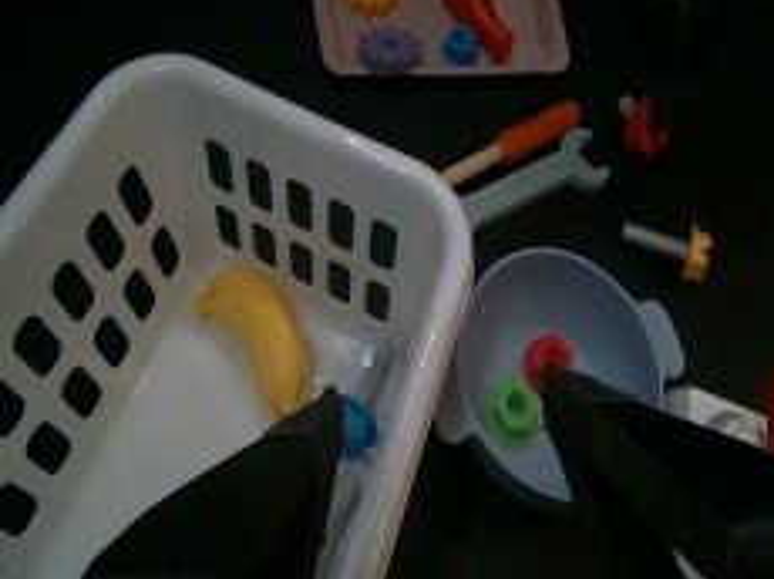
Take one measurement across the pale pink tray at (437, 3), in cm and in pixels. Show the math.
Actual size ≈ 23.4 cm
Opposite edges: (314, 3), (556, 3)
Apparent size = 556 − 314 = 242 px
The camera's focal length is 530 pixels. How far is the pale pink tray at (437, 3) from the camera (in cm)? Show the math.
Distance from the camera = focal length × actual size / apparent size = 530 × 23.4 / 242 = 51.2 cm
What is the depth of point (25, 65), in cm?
42.7
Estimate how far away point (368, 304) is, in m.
0.336
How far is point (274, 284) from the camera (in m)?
0.352
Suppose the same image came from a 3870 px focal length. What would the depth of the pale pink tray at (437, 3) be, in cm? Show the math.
Distance from the camera = focal length × actual size / apparent size = 3870 × 23.4 / 242 = 374.2 cm
